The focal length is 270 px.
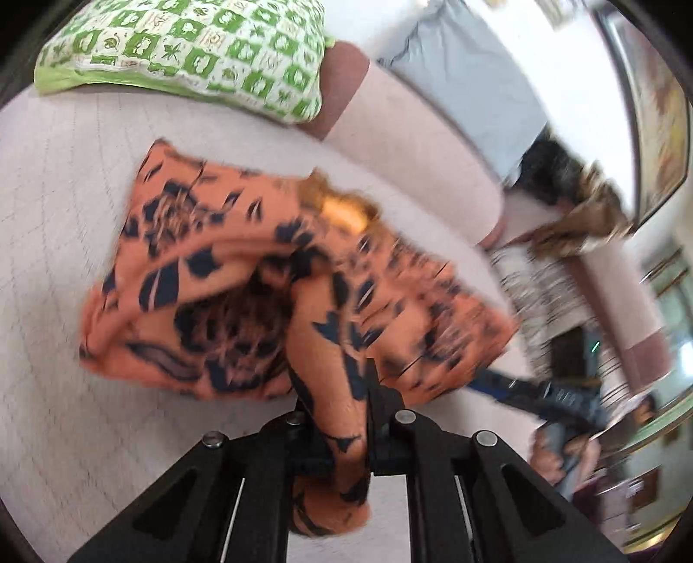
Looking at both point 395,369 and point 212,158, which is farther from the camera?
point 212,158

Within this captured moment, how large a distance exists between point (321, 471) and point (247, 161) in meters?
0.342

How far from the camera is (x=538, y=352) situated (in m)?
0.658

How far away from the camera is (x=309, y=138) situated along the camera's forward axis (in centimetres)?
44.7

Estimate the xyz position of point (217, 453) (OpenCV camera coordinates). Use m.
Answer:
(-0.037, 0.045, 0.061)

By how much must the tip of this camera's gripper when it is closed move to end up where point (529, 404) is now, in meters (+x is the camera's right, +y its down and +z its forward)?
(0.167, 0.062, 0.054)

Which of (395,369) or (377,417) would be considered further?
(395,369)

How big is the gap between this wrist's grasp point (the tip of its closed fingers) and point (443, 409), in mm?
230

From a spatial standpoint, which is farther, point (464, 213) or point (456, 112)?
point (464, 213)

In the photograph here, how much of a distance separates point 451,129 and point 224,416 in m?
0.840

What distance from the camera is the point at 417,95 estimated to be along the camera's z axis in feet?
1.787

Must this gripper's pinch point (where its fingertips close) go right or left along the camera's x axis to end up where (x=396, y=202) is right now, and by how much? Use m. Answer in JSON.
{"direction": "right", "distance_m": 0.112}

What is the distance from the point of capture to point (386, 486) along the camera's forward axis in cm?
19.3

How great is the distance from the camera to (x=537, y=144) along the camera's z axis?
27.34 inches

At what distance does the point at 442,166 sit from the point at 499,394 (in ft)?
2.016

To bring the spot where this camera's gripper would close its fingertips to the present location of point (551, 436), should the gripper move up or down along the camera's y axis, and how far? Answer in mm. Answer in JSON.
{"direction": "down", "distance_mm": 102}

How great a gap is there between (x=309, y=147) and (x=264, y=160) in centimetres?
14.5

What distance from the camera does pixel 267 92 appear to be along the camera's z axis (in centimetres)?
30.7

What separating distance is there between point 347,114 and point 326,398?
578mm

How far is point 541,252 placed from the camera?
0.766 meters

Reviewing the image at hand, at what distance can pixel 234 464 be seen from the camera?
6.3 cm

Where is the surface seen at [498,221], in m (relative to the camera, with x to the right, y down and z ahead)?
(0.573, -0.285, 0.855)

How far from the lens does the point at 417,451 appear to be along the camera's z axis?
0.065 m

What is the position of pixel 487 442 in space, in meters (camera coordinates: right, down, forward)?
(0.044, 0.045, 0.065)

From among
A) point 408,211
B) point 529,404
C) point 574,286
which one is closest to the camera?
point 529,404

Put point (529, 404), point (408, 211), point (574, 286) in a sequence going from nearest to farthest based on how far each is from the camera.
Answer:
point (529, 404), point (408, 211), point (574, 286)

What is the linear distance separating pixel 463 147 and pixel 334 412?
0.831 meters
